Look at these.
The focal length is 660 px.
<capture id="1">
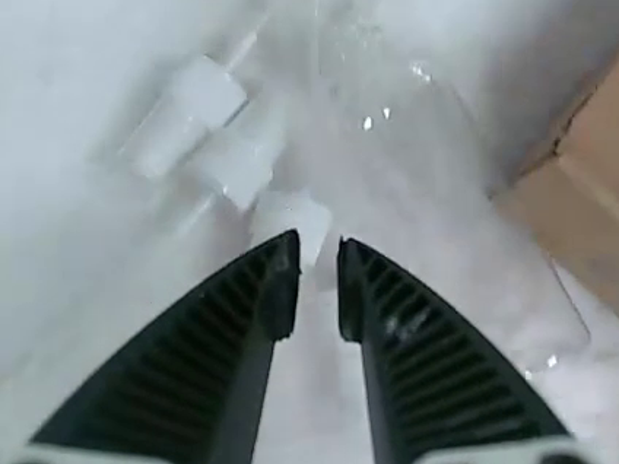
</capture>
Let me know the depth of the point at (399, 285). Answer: 12.0 centimetres
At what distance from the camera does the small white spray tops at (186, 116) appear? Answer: 23.5 centimetres
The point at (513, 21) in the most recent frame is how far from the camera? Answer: 24.8 centimetres
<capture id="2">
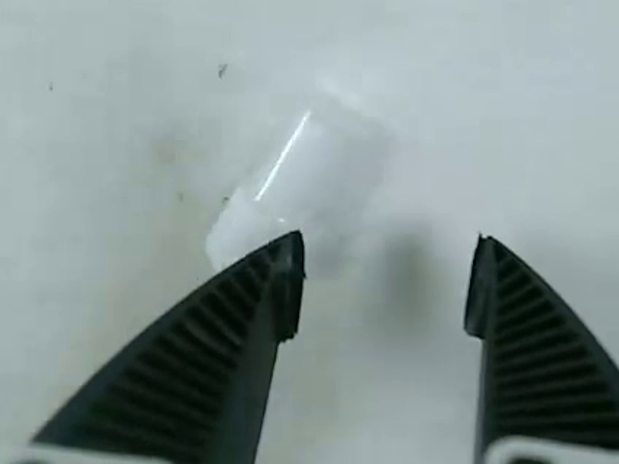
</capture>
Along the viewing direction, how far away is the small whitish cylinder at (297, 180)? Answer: 15.3 centimetres
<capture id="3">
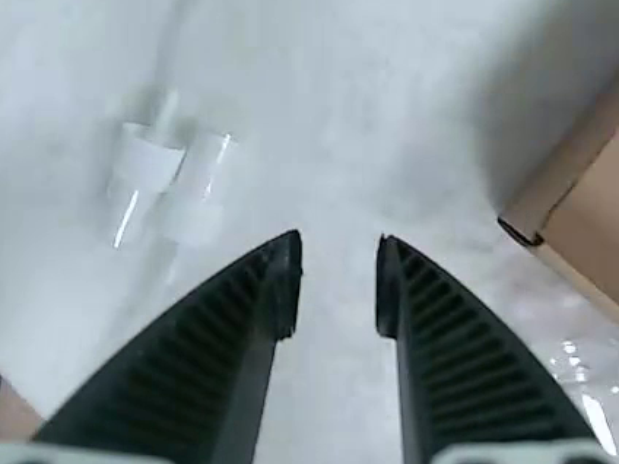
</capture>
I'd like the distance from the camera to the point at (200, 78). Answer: 25.5 centimetres
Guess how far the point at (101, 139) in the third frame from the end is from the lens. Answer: 23.3 centimetres
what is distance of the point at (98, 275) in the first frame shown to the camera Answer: 22.3 centimetres
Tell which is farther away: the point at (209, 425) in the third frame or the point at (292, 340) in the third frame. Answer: the point at (292, 340) in the third frame
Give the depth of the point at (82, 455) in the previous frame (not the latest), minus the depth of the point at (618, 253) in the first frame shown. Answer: -10.4 centimetres
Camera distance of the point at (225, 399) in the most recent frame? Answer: 9.6 centimetres
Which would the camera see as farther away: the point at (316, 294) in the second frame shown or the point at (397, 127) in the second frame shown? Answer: the point at (316, 294) in the second frame shown
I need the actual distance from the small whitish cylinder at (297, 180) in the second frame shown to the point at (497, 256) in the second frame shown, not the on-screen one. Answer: 5.1 centimetres
